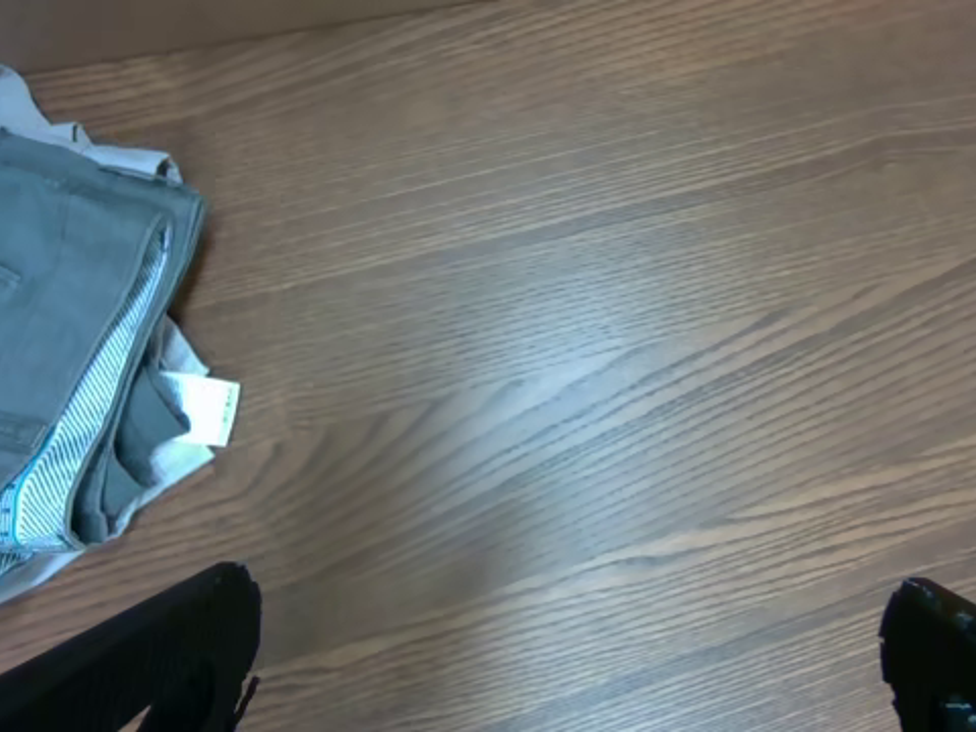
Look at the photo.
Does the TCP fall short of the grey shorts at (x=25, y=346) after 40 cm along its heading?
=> Nope
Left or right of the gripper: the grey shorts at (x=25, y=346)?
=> Left
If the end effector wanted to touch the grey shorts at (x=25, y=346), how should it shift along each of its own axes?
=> 25.5 cm to the left; 5.2 cm down; 20.4 cm forward
